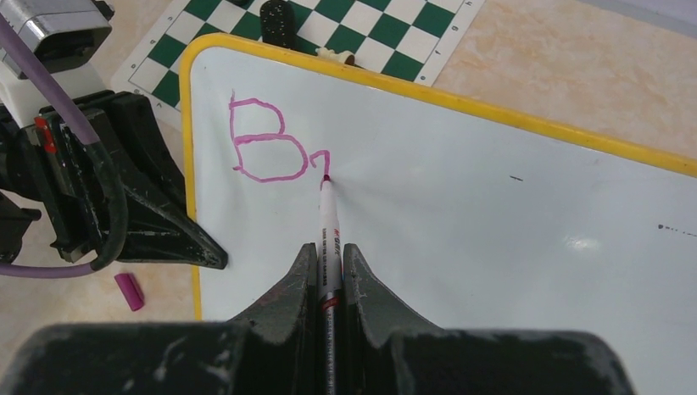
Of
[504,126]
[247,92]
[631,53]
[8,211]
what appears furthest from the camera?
[631,53]

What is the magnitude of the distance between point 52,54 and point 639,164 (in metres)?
0.282

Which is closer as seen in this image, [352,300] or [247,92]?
[352,300]

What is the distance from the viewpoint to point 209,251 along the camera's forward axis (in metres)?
0.239

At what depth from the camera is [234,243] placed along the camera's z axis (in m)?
0.238

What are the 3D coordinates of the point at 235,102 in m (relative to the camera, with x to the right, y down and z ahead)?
(-0.058, -0.049, 0.186)

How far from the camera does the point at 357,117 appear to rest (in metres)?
0.174

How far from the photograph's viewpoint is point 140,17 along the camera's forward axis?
1.498ft

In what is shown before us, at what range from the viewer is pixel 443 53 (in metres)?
0.410

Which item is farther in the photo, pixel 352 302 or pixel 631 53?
pixel 631 53

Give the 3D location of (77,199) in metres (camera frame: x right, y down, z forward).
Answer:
(-0.167, 0.001, 0.222)

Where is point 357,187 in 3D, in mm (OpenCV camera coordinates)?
(5, -5, 193)

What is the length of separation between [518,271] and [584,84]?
0.990ft

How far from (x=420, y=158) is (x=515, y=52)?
30.7 centimetres

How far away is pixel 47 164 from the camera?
8.14 inches

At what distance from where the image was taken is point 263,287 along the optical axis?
0.249 m

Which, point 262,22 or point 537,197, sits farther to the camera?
point 262,22

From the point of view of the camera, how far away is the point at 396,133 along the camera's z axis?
17.3 centimetres

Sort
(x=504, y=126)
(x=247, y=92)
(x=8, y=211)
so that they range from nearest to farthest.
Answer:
(x=504, y=126) < (x=247, y=92) < (x=8, y=211)

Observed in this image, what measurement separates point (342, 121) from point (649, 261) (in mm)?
156

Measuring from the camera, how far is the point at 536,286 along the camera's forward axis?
0.190 metres

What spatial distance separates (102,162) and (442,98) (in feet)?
0.497

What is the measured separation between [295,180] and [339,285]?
0.108 meters
